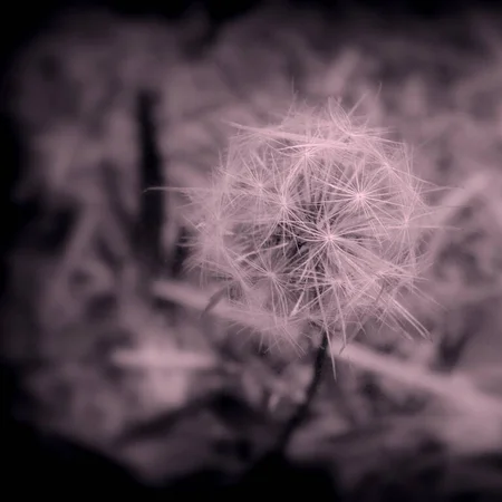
- Width of the dandelion seed at (312,223) please. [centimetres] Just the number.
= 3.5
- What's the distance to the dandelion seed at (312,223) from the camera position, in centimetres? Just the number.
= 9.5
